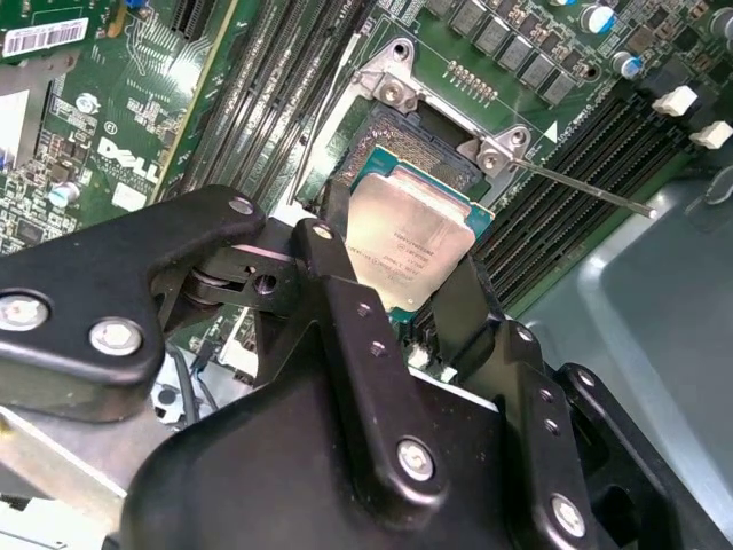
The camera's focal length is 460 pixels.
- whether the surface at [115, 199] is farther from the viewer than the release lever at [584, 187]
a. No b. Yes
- b
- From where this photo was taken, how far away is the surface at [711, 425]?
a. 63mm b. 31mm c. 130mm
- c
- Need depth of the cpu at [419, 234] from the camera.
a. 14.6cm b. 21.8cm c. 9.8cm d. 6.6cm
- a
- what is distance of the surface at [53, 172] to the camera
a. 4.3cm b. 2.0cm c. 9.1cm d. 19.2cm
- d
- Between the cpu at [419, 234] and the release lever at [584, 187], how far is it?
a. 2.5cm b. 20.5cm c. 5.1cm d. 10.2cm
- c
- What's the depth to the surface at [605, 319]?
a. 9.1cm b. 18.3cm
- b
